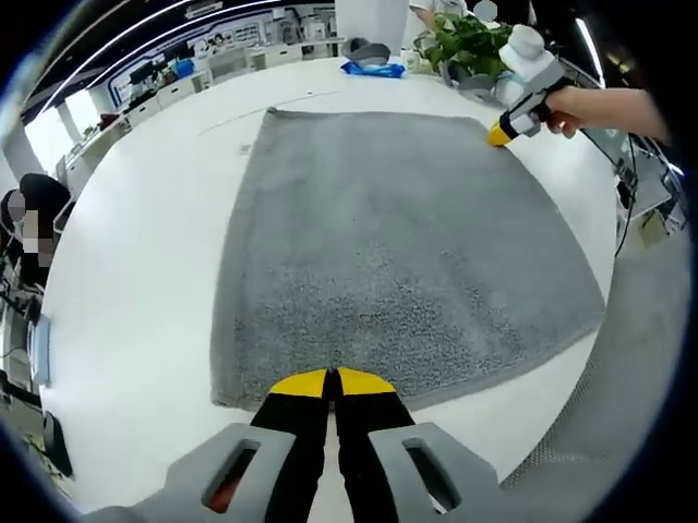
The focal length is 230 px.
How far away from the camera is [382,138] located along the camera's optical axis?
0.763 ft

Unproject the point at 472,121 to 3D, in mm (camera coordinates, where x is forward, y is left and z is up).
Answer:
(282, -216, 238)

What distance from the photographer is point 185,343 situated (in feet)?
0.424

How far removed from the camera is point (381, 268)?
0.475ft

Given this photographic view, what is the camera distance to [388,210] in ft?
0.563

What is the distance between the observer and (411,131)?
0.804 ft

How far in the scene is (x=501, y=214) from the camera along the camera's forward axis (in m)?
0.171

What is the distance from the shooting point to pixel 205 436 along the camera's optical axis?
9.6 centimetres

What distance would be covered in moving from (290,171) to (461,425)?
0.241m

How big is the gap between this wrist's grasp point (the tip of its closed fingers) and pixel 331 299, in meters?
0.033

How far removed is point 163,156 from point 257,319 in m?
0.389

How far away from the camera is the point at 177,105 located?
547 mm

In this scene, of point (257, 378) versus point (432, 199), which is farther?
point (432, 199)

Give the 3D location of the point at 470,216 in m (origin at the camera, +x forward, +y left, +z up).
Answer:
(0.169, -0.107, 0.041)

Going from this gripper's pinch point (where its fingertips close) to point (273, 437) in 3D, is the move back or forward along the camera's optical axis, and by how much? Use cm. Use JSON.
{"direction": "back", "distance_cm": 7.0}

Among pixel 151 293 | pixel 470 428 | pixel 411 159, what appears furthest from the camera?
pixel 411 159

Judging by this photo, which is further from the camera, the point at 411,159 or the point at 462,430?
the point at 411,159

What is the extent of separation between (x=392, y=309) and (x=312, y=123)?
0.828 ft

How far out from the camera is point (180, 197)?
0.212 metres

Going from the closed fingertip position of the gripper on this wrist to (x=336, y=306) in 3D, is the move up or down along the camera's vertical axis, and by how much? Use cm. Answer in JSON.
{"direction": "up", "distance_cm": 2.7}

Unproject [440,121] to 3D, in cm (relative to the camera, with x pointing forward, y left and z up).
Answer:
(27.0, -14.5, 21.2)

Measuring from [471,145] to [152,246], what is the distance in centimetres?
39.0

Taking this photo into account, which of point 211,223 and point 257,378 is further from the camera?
point 211,223

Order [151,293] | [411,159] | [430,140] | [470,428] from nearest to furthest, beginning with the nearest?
[470,428]
[151,293]
[411,159]
[430,140]

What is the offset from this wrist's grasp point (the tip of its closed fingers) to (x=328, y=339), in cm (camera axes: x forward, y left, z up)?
(0.0, 0.5, 0.9)

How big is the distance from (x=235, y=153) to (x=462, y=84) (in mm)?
563

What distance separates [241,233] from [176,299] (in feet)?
0.250
